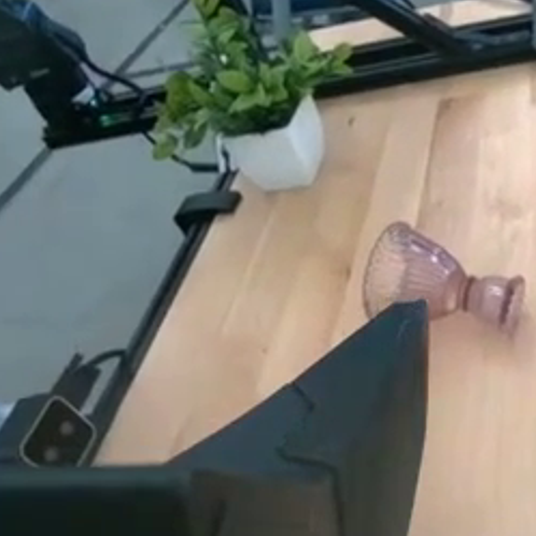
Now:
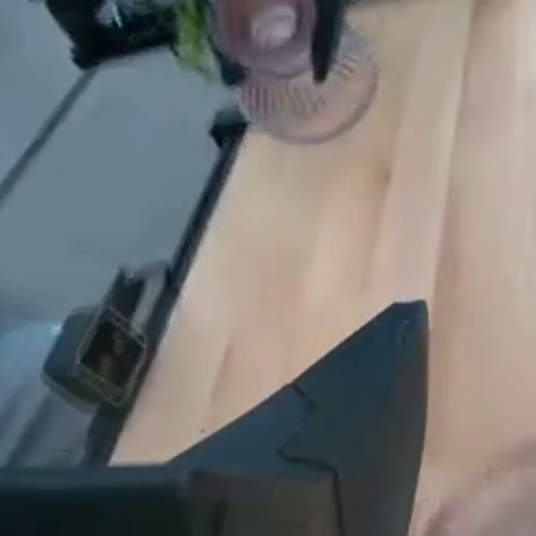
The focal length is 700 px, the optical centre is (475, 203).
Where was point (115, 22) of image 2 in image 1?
[90, 105]
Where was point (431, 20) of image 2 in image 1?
[399, 122]
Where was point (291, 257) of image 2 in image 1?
[249, 345]
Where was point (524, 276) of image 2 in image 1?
[473, 373]
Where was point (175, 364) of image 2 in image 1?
[123, 451]
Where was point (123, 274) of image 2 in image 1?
[77, 361]
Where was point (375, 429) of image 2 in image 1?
on the gripper
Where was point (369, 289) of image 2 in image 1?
hidden
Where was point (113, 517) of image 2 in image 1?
on the gripper
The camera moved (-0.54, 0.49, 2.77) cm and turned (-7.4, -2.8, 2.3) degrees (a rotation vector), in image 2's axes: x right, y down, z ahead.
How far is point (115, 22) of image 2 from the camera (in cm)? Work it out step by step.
Same point in image 1: (90, 105)
Lens distortion: small
Without the rotation = (90, 105) rotated by (7.4, 2.8, -2.3) degrees = (119, 29)
Disparity in y = 29 - 22 = 7 px, too small to triangulate
Depth by eye ≈ 77.8 cm
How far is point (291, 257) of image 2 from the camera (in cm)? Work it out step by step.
Same point in image 1: (249, 345)
Lens distortion: small
Without the rotation = (249, 345) rotated by (7.4, 2.8, -2.3) degrees = (294, 259)
Disparity in x = 294 - 291 = 3 px, too small to triangulate
Depth by eye ≈ 48.6 cm
